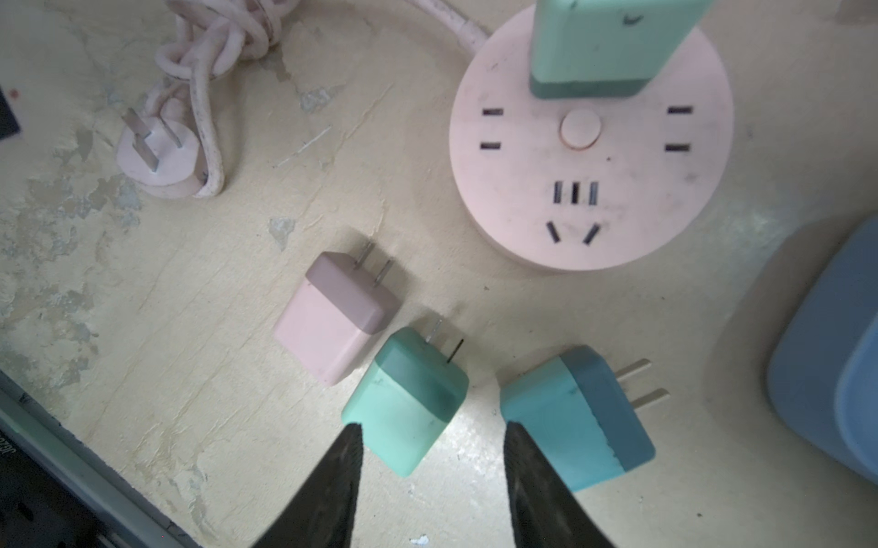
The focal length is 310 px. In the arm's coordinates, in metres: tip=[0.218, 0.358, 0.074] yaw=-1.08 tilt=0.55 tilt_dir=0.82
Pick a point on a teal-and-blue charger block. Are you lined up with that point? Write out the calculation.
Teal-and-blue charger block: pixel (580, 418)
Where the gripper would land: (446, 405)
Gap right in the image ~ 0.051 m
Gap up in the image ~ -0.001 m
Image right, in the arm's axes = (cos(yaw), sin(yaw)) = (cos(-1.08), sin(-1.08)) = (0.471, -0.882)
Image up, in the arm's axes = (-sin(yaw), cos(yaw)) = (0.882, 0.471)
Move = gap right * image right + gap up * image up = 0.051 * (0.471, -0.882) + (-0.001) * (0.882, 0.471) = (0.023, -0.045) m
New position = tip + move = (0.218, 0.358) + (0.023, -0.045) = (0.241, 0.313) m
Length of the move = sqrt(0.023**2 + (-0.045)**2) = 0.051 m
Lined up (within 0.02 m)? 0.051 >= 0.02, so no
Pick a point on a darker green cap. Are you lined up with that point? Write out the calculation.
Darker green cap: pixel (424, 376)
Where the gripper would land: (446, 405)
Gap right in the image ~ -0.010 m
Gap up in the image ~ 0.011 m
Image right, in the arm's axes = (cos(yaw), sin(yaw)) = (cos(-1.08), sin(-1.08)) = (0.471, -0.882)
Image up, in the arm's axes = (-sin(yaw), cos(yaw)) = (0.882, 0.471)
Move = gap right * image right + gap up * image up = -0.010 * (0.471, -0.882) + 0.011 * (0.882, 0.471) = (0.005, 0.014) m
New position = tip + move = (0.218, 0.358) + (0.005, 0.014) = (0.223, 0.372) m
Length of the move = sqrt(0.005**2 + 0.014**2) = 0.015 m
Lined up (within 0.02 m)? 0.015 < 0.02, so yes
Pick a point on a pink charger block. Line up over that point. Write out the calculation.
Pink charger block: pixel (333, 318)
Where the gripper would land: (446, 405)
Gap right in the image ~ -0.050 m
Gap up in the image ~ 0.034 m
Image right, in the arm's axes = (cos(yaw), sin(yaw)) = (cos(-1.08), sin(-1.08)) = (0.471, -0.882)
Image up, in the arm's axes = (-sin(yaw), cos(yaw)) = (0.882, 0.471)
Move = gap right * image right + gap up * image up = -0.050 * (0.471, -0.882) + 0.034 * (0.882, 0.471) = (0.006, 0.060) m
New position = tip + move = (0.218, 0.358) + (0.006, 0.060) = (0.224, 0.418) m
Length of the move = sqrt(0.006**2 + 0.060**2) = 0.060 m
Already lined up (within 0.02 m)? 0.060 >= 0.02, so no
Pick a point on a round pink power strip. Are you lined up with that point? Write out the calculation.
Round pink power strip: pixel (593, 166)
Where the gripper would land: (446, 405)
Gap right in the image ~ 0.057 m
Gap up in the image ~ 0.087 m
Image right, in the arm's axes = (cos(yaw), sin(yaw)) = (cos(-1.08), sin(-1.08)) = (0.471, -0.882)
Image up, in the arm's axes = (-sin(yaw), cos(yaw)) = (0.882, 0.471)
Move = gap right * image right + gap up * image up = 0.057 * (0.471, -0.882) + 0.087 * (0.882, 0.471) = (0.104, -0.009) m
New position = tip + move = (0.218, 0.358) + (0.104, -0.009) = (0.322, 0.349) m
Length of the move = sqrt(0.104**2 + (-0.009)**2) = 0.104 m
Lined up (within 0.02 m)? 0.104 >= 0.02, so no
